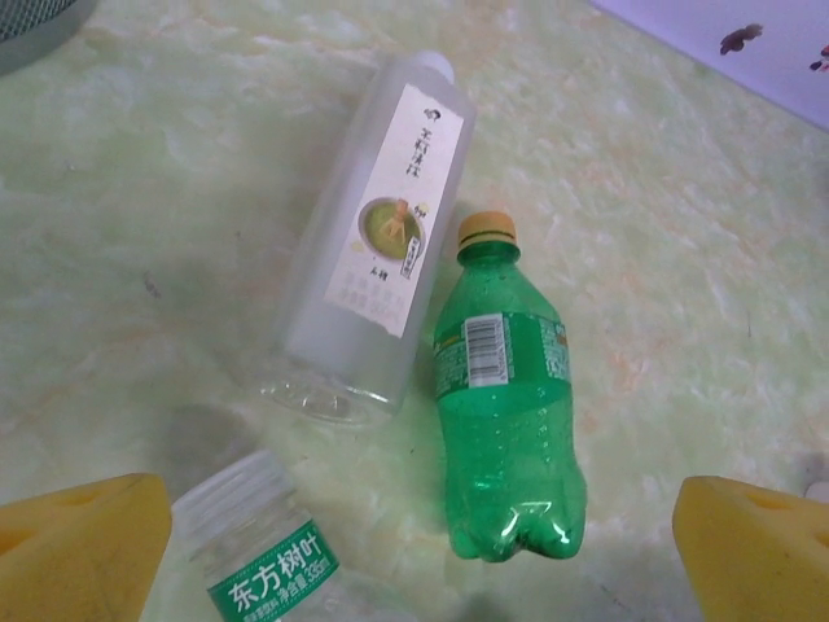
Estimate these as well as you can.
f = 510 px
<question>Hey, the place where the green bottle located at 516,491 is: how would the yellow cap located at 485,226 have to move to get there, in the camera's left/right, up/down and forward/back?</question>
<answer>right by 0.4 centimeters / down by 11.3 centimeters / back by 5.9 centimeters</answer>
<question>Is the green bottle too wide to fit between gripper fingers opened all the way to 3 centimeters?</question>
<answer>yes</answer>
